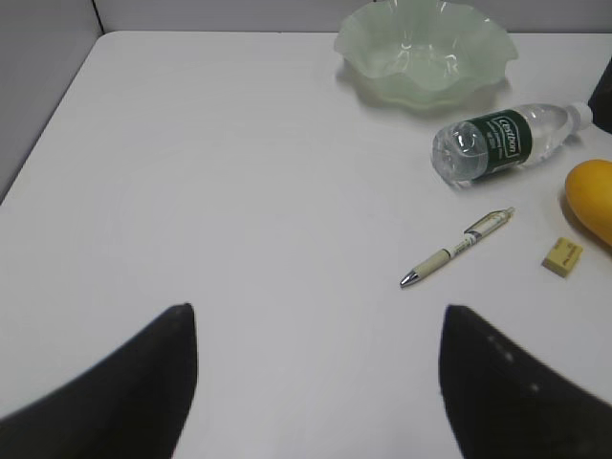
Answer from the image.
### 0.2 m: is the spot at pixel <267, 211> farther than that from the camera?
Yes

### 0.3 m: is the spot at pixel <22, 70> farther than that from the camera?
Yes

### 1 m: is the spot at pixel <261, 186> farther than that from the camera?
No

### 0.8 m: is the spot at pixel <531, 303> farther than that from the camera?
No

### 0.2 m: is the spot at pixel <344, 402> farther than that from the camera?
Yes

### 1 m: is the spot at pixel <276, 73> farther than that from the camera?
No

